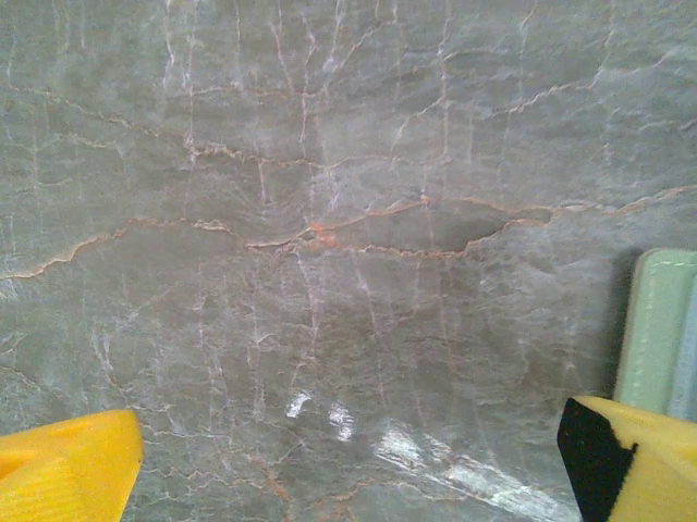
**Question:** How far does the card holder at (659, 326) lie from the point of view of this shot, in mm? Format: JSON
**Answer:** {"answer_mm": 110}

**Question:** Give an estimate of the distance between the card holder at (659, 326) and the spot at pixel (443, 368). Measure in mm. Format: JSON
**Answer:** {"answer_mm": 58}

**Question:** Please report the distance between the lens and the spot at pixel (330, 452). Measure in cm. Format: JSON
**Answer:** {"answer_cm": 14.3}

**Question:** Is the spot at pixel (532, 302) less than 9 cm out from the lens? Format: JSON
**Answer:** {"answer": false}

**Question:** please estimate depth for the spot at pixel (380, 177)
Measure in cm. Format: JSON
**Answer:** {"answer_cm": 13.7}

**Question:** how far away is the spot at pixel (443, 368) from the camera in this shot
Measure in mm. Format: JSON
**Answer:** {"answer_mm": 133}

